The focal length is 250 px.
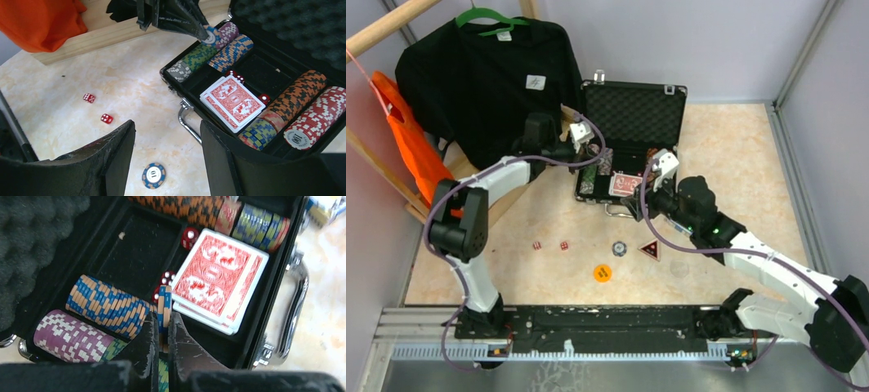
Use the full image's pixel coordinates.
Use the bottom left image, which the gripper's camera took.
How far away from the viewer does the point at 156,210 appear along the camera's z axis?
28.6cm

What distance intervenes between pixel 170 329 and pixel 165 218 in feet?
0.632

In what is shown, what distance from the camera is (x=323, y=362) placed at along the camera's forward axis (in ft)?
0.849

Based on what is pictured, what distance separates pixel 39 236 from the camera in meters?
0.229

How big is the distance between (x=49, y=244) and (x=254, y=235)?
20.8 cm

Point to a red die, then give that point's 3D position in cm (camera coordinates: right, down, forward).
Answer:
(189, 238), at (1.7, -6.2, 27.4)

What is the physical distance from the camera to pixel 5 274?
0.211 metres

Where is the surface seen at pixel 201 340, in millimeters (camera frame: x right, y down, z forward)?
(28, 45, 249)

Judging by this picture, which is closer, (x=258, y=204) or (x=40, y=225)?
(x=40, y=225)

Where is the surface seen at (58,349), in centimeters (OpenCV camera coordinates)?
(-10.2, 5.0, 21.9)

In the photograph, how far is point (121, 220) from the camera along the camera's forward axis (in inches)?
11.26

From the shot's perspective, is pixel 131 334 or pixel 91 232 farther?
pixel 91 232

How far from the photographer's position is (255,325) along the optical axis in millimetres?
228

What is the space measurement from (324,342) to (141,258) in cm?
21.6

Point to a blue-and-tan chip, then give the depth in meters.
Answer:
(165, 301), 0.135 meters

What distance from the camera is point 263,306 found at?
23.3 cm

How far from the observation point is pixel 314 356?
0.261 m

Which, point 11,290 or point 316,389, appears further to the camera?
point 11,290

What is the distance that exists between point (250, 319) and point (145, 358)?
0.177m
